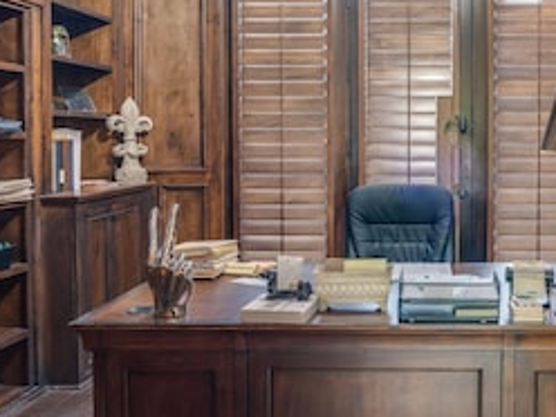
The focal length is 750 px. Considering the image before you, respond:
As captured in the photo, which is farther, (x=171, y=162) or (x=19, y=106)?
(x=171, y=162)

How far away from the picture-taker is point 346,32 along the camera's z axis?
4846 mm

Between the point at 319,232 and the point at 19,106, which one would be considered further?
the point at 319,232

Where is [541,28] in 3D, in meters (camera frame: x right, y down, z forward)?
(1.71, -1.18, 4.57)

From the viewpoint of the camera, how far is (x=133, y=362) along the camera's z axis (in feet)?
8.12

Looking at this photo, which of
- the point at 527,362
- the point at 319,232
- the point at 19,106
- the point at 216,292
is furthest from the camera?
the point at 319,232

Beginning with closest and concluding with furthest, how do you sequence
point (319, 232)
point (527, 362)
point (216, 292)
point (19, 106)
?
point (527, 362) → point (216, 292) → point (19, 106) → point (319, 232)

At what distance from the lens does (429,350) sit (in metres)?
2.32

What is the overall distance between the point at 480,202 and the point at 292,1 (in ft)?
5.96

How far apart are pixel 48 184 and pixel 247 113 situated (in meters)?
1.40

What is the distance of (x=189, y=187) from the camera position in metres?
5.19

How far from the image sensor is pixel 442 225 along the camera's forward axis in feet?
11.2

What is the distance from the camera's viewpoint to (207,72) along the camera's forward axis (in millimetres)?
5081

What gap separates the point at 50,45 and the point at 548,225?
311 centimetres

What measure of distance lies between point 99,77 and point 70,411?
2.15 m

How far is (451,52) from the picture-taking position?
184 inches

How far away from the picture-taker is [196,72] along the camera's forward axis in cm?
511

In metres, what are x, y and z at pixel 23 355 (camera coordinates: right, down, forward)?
(-1.26, 0.73, 4.27)

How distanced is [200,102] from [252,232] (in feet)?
3.04

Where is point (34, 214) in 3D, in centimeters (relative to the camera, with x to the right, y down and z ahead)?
(-118, 1, 412)

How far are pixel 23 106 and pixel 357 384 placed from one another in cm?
251

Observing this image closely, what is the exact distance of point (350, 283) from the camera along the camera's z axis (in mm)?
2552

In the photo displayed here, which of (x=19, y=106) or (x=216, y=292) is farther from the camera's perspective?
(x=19, y=106)
